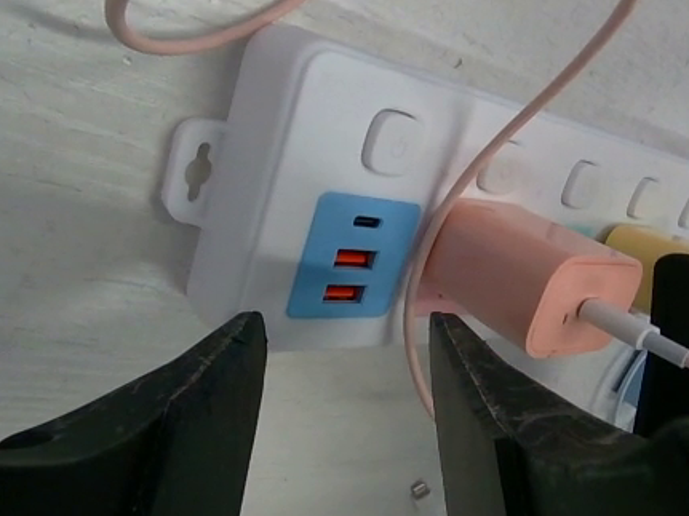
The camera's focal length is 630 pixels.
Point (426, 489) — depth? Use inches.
around 11.2in
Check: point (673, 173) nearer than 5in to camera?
no
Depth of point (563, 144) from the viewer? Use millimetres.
around 192mm
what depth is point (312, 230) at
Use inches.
around 5.9in
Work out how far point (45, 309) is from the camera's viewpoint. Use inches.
around 6.1in
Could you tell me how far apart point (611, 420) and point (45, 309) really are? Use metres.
around 0.328m
